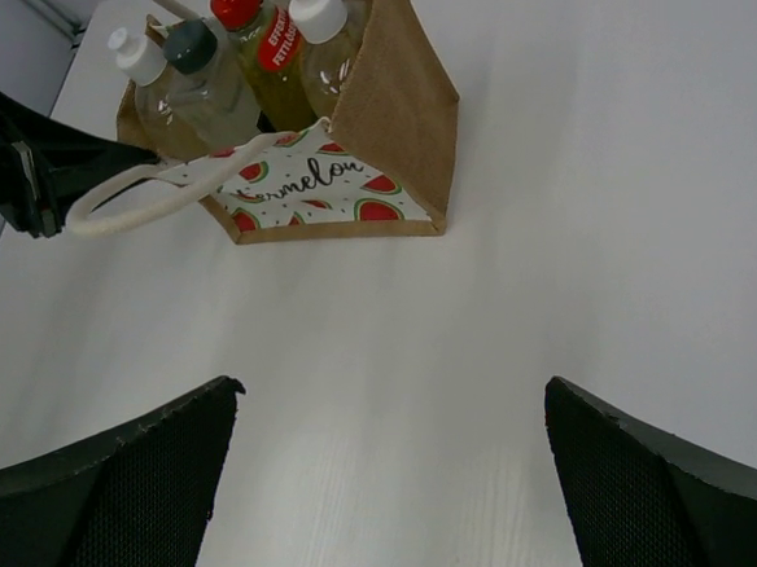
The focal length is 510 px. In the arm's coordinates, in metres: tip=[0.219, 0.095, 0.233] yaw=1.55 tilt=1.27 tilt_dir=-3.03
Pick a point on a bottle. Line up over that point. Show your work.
Bottle: pixel (263, 35)
Going straight down, the gripper lands at: (518, 456)
Offset right in the picture ≈ -0.110 m
Offset up in the picture ≈ 0.244 m
Picture right, in the arm's axes = (cos(yaw), sin(yaw)) = (cos(1.55), sin(1.55)) = (0.021, 1.000)
Picture up, in the arm's axes = (-sin(yaw), cos(yaw)) = (-1.000, 0.021)
Move = offset right * picture right + offset up * picture up = -0.110 * (0.021, 1.000) + 0.244 * (-1.000, 0.021) = (-0.246, -0.105) m
Goal = tip + move = (0.219, 0.095) + (-0.246, -0.105) = (-0.027, -0.010) m
Distance to move = sqrt((-0.246)^2 + (-0.105)^2) = 0.267 m
Lined up to begin with (within 0.02 m)? 0.267 >= 0.02, so no
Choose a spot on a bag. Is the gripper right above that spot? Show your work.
Bag: pixel (364, 174)
Going straight down, the gripper lands at: (518, 456)
Offset right in the picture ≈ -0.079 m
Offset up in the picture ≈ 0.189 m
Picture right, in the arm's axes = (cos(yaw), sin(yaw)) = (cos(1.55), sin(1.55)) = (0.021, 1.000)
Picture up, in the arm's axes = (-sin(yaw), cos(yaw)) = (-1.000, 0.021)
Move = offset right * picture right + offset up * picture up = -0.079 * (0.021, 1.000) + 0.189 * (-1.000, 0.021) = (-0.191, -0.075) m
Goal = tip + move = (0.219, 0.095) + (-0.191, -0.075) = (0.028, 0.020) m
Distance to move = sqrt((-0.191)^2 + (-0.075)^2) = 0.205 m
Lined up (within 0.02 m)? 0.205 >= 0.02, so no
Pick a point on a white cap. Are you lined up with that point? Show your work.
White cap: pixel (139, 57)
Going straight down, the gripper lands at: (518, 456)
Offset right in the picture ≈ -0.211 m
Offset up in the picture ≈ 0.259 m
Picture right, in the arm's axes = (cos(yaw), sin(yaw)) = (cos(1.55), sin(1.55)) = (0.021, 1.000)
Picture up, in the arm's axes = (-sin(yaw), cos(yaw)) = (-1.000, 0.021)
Move = offset right * picture right + offset up * picture up = -0.211 * (0.021, 1.000) + 0.259 * (-1.000, 0.021) = (-0.263, -0.206) m
Goal = tip + move = (0.219, 0.095) + (-0.263, -0.206) = (-0.044, -0.111) m
Distance to move = sqrt((-0.263)^2 + (-0.206)^2) = 0.334 m
Lined up (within 0.02 m)? 0.334 >= 0.02, so no
